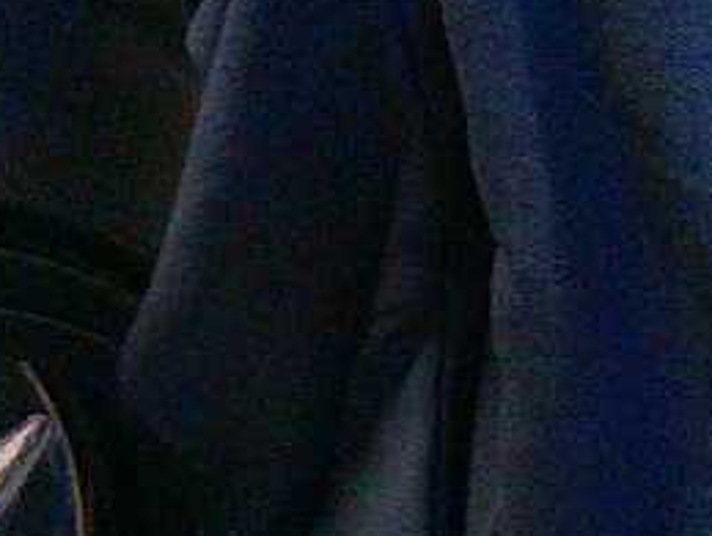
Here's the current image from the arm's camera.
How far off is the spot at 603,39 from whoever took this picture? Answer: 13.2cm
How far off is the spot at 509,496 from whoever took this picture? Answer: 16.3cm
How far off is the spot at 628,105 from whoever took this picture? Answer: 13.3cm
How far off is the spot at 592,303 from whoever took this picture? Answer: 14.3cm
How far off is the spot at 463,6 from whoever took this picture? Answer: 13.7cm
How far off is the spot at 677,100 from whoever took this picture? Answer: 13.0cm
